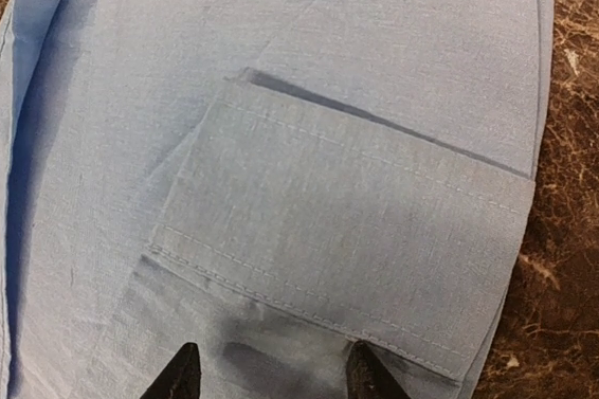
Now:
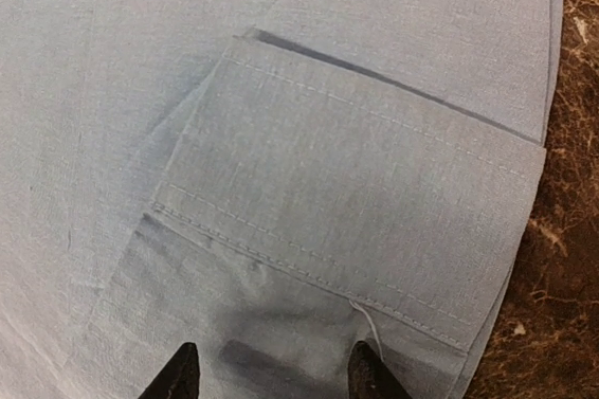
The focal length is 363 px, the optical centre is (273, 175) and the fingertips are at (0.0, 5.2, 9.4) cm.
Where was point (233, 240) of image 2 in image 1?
[230, 281]
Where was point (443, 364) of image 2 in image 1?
[438, 393]
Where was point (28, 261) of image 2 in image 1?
[31, 297]
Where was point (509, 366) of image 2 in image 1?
[503, 398]
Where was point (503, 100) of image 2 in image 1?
[493, 136]
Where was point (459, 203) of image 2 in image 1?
[450, 239]
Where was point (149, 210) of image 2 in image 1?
[147, 251]
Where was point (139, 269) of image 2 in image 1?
[138, 308]
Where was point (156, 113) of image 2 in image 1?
[153, 156]
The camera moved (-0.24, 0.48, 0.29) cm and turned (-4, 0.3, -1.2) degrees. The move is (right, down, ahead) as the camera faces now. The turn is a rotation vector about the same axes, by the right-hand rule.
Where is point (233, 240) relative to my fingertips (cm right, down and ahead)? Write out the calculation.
In image 1: (230, 281)
Lens distortion: too large to triangulate
Estimated depth ≈ 10.6 cm
Right of the camera = (x - centre x) · depth / focal length = (233 - 273) · 10.6 / 363 = -1.2 cm
Down from the camera = (y - centre y) · depth / focal length = (240 - 175) · 10.6 / 363 = 1.9 cm
Offset = (right, down, depth) - fingertips = (-1.2, 1.9, 10.6) - (0.0, 5.2, 9.4) = (-1.2, -3.3, 1.2) cm
Between the fingers? no
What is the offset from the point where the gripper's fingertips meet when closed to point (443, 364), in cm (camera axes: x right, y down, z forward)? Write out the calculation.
In image 1: (438, 393)
Lens distortion: too large to triangulate
Estimated depth ≈ 8.4 cm
Right of the camera ≈ 4.7 cm
Down from the camera ≈ 5.3 cm
Offset = (right, down, depth) - fingertips = (4.7, 5.3, 8.4) - (0.0, 5.2, 9.4) = (4.7, 0.1, -1.0) cm
Between the fingers? maybe
